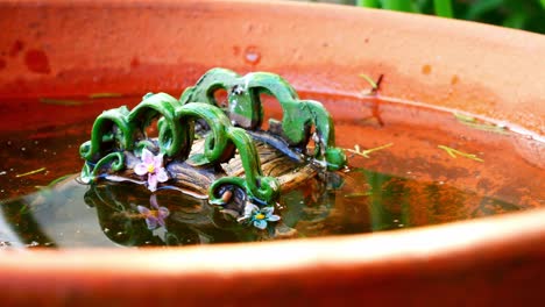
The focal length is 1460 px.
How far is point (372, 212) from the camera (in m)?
0.53
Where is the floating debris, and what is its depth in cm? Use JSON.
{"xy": [479, 123], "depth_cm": 62.4}
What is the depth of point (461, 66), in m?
0.64
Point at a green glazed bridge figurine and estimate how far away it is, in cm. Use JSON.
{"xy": [217, 143], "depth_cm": 52.9}
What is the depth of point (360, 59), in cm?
66.4
